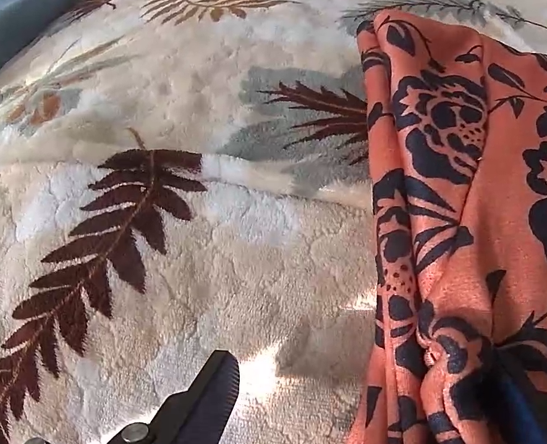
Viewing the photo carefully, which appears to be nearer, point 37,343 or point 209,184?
point 37,343

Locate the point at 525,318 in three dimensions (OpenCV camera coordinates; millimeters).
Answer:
(76, 29, 95)

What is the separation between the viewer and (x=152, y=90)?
0.773 feet

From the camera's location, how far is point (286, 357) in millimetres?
134

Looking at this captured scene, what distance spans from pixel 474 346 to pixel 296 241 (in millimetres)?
92

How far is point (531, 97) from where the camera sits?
143mm

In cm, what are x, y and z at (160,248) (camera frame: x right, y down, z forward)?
(-5.1, 1.1, 16.4)

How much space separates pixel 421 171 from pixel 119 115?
18.9 cm

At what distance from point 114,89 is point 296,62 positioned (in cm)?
12.9

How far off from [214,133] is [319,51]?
0.340ft

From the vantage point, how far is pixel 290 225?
167mm

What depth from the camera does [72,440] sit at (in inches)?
4.72

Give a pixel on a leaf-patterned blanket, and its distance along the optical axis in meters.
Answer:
[123, 214], 0.175 meters

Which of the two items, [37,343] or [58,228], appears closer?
[37,343]

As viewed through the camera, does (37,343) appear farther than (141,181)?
No

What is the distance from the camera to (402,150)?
4.83 inches

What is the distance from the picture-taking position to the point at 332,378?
0.422ft

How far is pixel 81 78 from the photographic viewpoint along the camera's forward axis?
26.1cm
